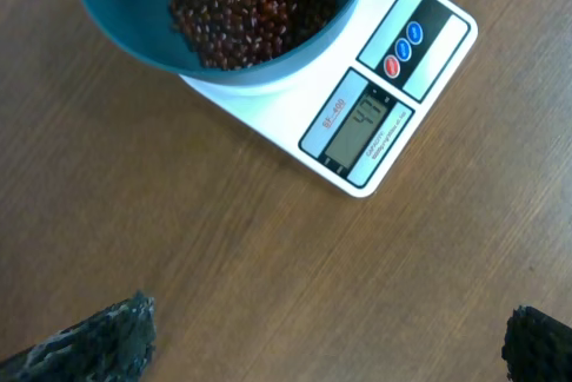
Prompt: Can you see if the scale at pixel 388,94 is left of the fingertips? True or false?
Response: false

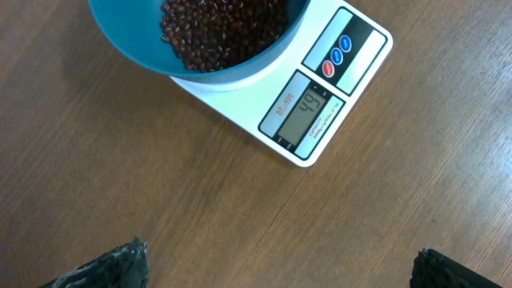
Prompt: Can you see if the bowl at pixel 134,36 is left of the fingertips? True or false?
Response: true

